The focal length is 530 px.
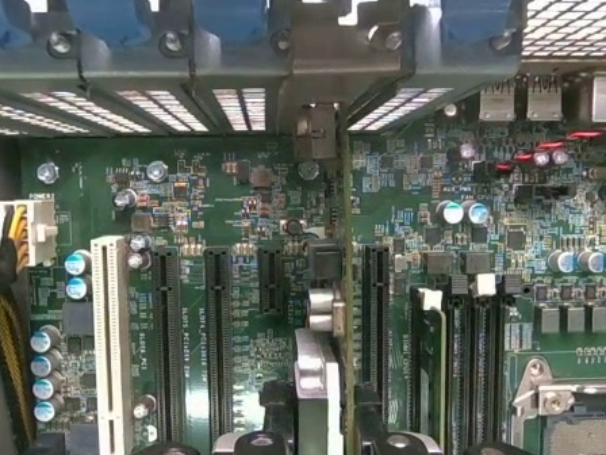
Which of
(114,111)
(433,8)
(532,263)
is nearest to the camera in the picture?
(433,8)

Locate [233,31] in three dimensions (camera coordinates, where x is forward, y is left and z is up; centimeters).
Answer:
(9.0, 1.2, 3.3)

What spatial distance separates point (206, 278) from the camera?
0.206 metres

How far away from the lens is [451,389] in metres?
0.215

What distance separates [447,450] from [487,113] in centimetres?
13.4

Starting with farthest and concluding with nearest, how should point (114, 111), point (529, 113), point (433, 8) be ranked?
point (529, 113) → point (114, 111) → point (433, 8)

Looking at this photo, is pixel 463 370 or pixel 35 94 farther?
pixel 463 370

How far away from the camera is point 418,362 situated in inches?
8.44

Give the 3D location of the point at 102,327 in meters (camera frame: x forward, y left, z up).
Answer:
(0.195, 0.074, -0.037)

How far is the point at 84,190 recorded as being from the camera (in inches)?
7.99

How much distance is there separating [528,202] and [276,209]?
0.329ft

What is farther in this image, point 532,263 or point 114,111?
point 532,263

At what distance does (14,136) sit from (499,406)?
0.216m

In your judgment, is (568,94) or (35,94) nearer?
(35,94)

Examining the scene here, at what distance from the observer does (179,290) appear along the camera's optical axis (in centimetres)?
20.7

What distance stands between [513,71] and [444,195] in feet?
0.371

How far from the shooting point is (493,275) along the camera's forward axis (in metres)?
0.197

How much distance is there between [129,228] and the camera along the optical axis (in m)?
0.205

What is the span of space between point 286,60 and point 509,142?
14.0 centimetres

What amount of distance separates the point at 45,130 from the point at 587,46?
173 millimetres

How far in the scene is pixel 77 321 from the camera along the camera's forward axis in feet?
0.663

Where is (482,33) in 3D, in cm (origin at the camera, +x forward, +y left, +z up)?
(9.3, -3.1, 3.4)

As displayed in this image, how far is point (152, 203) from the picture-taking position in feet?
0.672
